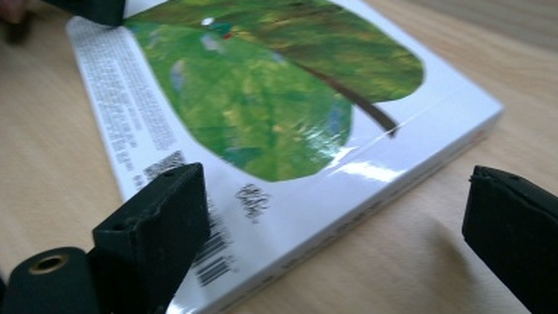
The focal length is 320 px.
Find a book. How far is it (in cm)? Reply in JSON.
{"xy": [280, 88], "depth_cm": 12.9}
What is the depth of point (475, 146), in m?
0.122
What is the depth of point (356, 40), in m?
0.139
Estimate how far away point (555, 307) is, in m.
0.063
